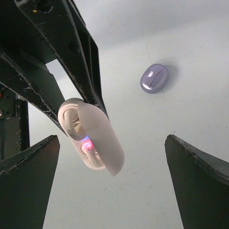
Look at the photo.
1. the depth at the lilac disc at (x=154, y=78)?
40.6 centimeters
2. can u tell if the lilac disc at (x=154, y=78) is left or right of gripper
right
